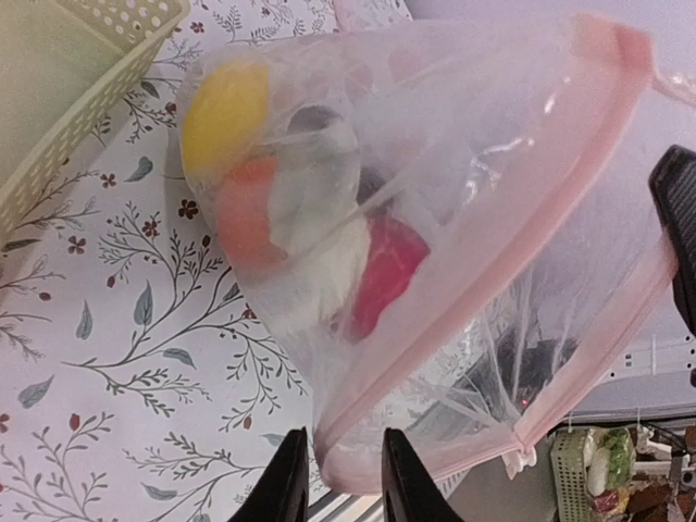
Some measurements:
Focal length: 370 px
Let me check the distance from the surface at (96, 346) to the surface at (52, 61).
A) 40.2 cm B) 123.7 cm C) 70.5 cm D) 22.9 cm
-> D
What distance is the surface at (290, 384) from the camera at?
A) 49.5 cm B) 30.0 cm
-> B
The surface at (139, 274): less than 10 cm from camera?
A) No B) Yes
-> A
